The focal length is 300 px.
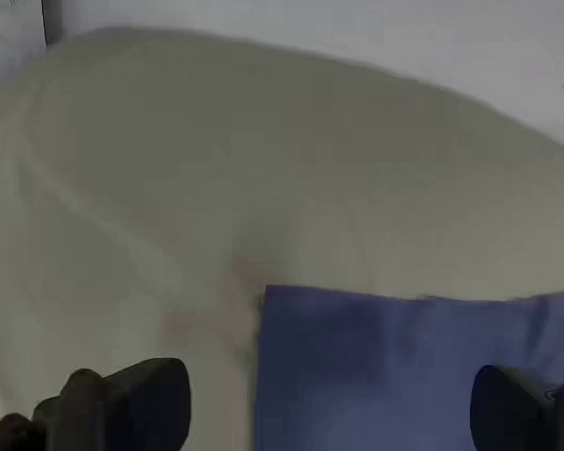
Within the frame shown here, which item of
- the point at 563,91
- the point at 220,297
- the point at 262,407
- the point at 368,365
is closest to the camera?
the point at 262,407

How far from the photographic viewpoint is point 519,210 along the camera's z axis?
329mm

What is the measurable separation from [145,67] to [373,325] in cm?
54.5

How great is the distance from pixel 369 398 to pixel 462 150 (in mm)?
414

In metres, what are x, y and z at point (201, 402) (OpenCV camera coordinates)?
(-0.052, 0.105, 0.160)

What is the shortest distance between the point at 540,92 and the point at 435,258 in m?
0.807

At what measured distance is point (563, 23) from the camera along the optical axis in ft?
1.425

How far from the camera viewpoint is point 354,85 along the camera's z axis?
0.527m

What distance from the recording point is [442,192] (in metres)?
0.324

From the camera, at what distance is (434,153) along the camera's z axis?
1.272 ft

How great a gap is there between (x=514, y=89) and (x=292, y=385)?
0.920 meters

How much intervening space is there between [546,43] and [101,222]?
1.014 metres

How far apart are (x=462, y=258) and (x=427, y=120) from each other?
0.317m

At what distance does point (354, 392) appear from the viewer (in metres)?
0.171

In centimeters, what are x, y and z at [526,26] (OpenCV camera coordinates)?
(60.3, -53.5, 48.9)

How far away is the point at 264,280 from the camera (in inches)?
8.74

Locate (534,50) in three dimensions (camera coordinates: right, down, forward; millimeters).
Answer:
(650, -489, 524)

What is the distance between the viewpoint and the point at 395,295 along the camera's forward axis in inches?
8.77

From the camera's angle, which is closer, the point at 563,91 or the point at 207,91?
the point at 207,91

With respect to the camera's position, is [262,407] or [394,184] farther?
[394,184]

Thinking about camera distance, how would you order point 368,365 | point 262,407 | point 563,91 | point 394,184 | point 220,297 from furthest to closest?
point 563,91
point 394,184
point 220,297
point 368,365
point 262,407

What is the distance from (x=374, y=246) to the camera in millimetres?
256

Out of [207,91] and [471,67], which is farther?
[471,67]
